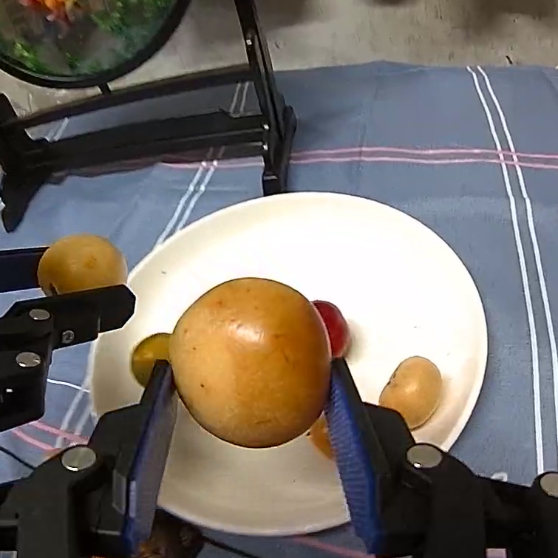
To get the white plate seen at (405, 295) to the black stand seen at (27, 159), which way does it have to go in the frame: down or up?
up
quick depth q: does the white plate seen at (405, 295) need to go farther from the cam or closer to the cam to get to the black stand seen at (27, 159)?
farther
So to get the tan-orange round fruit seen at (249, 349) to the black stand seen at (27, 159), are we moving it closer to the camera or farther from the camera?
farther
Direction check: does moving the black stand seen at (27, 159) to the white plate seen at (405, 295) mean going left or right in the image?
right
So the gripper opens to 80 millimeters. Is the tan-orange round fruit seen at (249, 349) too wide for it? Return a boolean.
false
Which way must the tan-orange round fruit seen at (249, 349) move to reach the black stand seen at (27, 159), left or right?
left
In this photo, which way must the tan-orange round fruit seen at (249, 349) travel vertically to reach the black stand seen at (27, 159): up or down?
up
